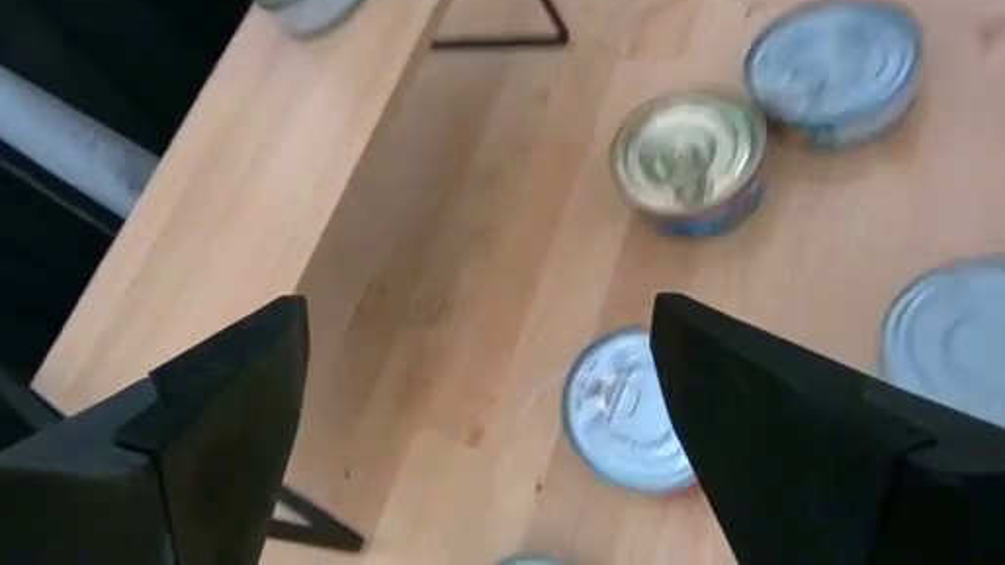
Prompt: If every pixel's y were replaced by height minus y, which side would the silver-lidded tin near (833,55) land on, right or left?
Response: Right.

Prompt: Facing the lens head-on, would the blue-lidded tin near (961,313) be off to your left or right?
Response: Left.

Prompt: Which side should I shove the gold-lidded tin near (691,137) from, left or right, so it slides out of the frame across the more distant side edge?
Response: Right.

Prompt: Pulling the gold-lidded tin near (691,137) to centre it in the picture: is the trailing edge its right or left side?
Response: Right.

